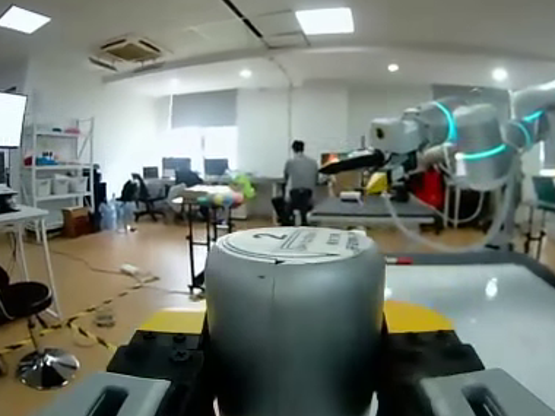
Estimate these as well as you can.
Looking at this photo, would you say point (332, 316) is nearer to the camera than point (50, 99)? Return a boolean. true
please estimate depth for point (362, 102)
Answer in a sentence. The range from the camera to point (362, 102) is 4.59m.
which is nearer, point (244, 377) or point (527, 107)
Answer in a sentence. Looking at point (244, 377) and point (527, 107), the camera sits closer to point (244, 377).
